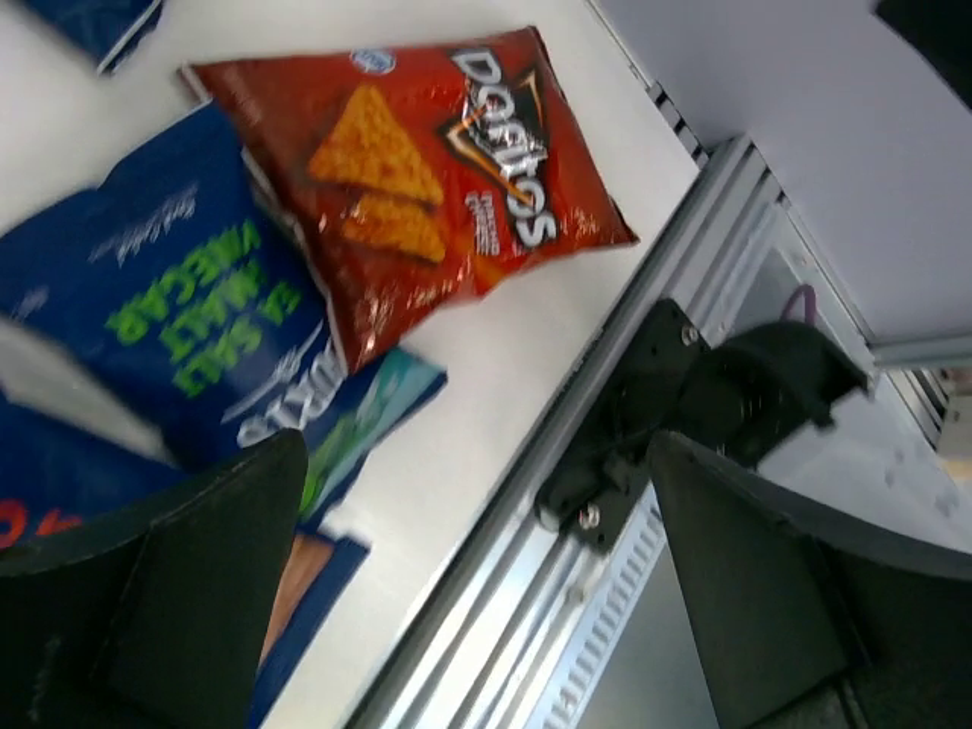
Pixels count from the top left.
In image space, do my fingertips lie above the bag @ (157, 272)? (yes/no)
No.
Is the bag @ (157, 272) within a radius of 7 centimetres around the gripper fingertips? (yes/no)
No.
